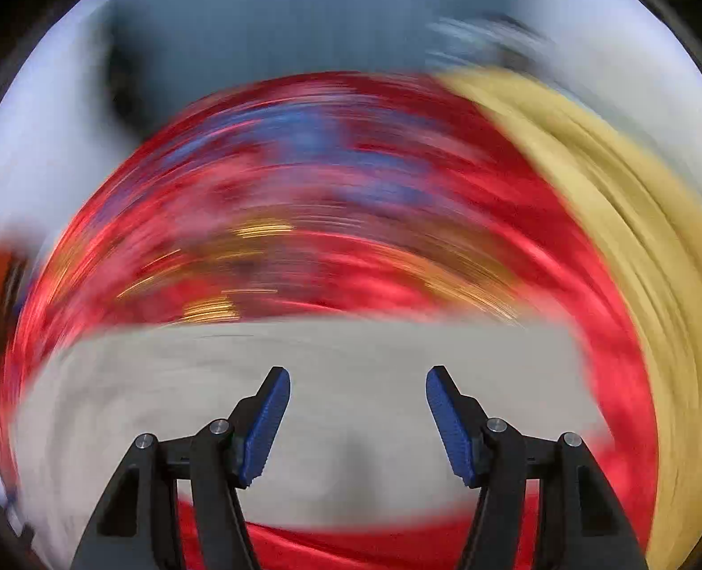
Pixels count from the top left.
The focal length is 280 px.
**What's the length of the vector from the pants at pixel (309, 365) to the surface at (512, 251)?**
My estimate is 0.181 meters.

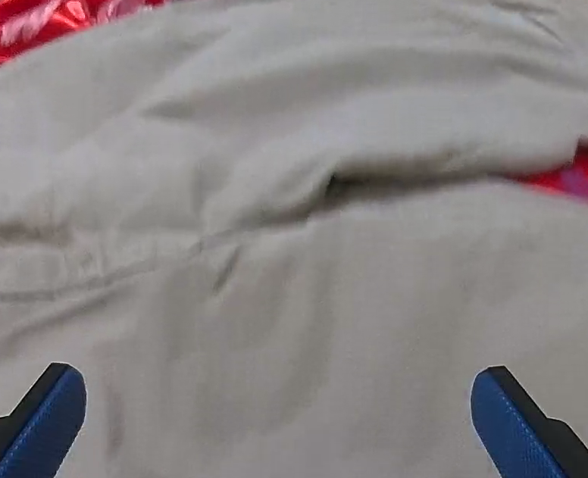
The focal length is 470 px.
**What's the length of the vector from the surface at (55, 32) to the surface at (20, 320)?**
My estimate is 0.245 meters.

